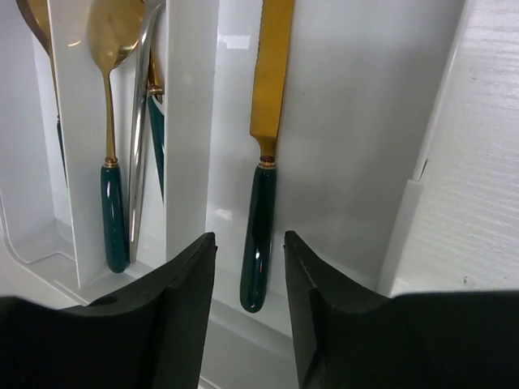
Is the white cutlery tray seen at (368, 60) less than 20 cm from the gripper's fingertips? yes
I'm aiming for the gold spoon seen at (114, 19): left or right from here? left
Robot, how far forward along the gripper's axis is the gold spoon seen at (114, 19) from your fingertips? 9.6 cm
